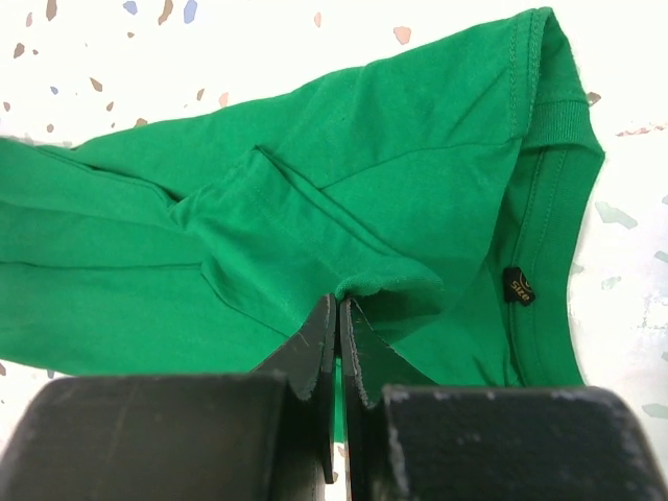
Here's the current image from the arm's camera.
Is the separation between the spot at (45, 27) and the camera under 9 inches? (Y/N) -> N
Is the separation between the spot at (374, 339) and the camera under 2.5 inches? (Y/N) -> N
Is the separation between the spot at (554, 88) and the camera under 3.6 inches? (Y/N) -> N
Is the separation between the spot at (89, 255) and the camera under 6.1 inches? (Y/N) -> N
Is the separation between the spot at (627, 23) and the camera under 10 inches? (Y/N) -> Y
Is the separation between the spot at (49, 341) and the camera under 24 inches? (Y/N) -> Y
